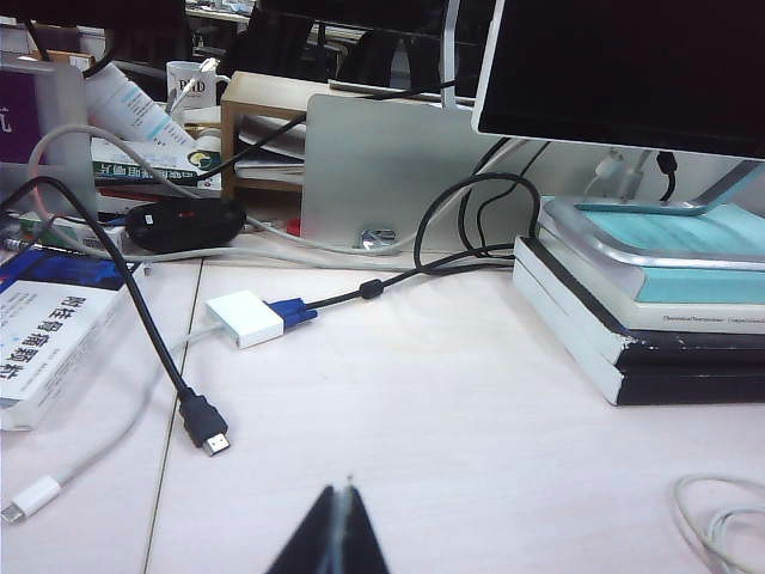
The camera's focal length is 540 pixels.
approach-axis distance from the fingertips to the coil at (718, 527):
15.5 centimeters
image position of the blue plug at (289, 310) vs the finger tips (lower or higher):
higher
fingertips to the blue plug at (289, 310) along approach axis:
32.1 centimeters
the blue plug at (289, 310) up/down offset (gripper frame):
15.5 centimeters down
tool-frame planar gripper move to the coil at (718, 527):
20.5 centimeters right / 20.7 centimeters down
